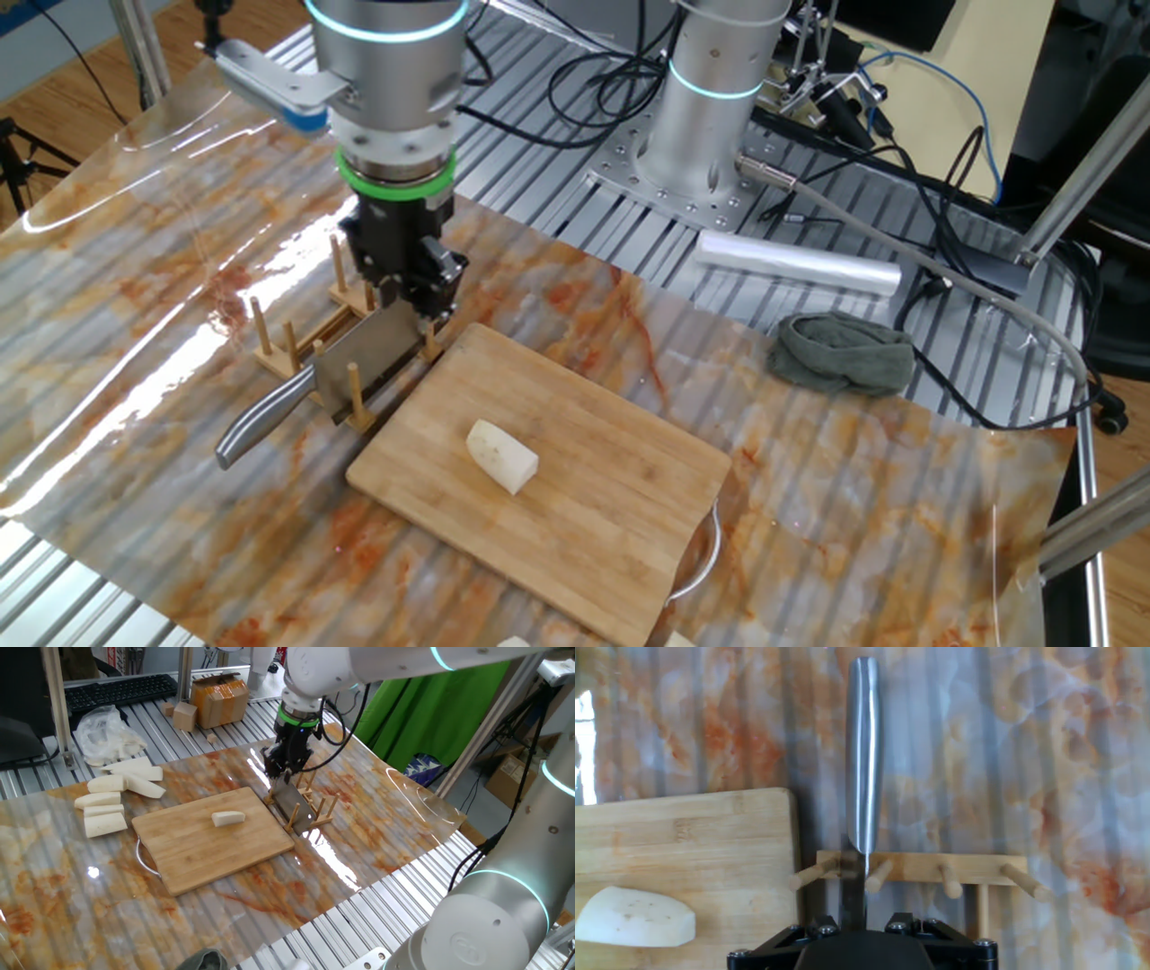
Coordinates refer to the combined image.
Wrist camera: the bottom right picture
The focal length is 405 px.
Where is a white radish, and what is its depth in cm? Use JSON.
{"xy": [633, 915], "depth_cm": 30.6}
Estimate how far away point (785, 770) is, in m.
0.341
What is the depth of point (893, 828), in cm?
32.5
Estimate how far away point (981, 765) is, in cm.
31.7
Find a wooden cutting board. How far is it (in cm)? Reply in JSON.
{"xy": [682, 835], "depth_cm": 33.3}
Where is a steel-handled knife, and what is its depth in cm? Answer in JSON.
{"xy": [862, 754], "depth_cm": 23.8}
